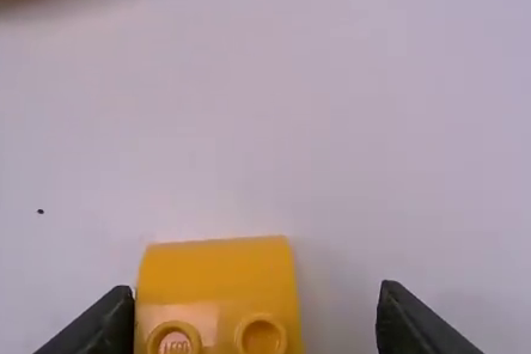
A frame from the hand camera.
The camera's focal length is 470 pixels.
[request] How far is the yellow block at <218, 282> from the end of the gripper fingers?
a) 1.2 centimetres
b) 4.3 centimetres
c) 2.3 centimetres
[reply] a) 1.2 centimetres
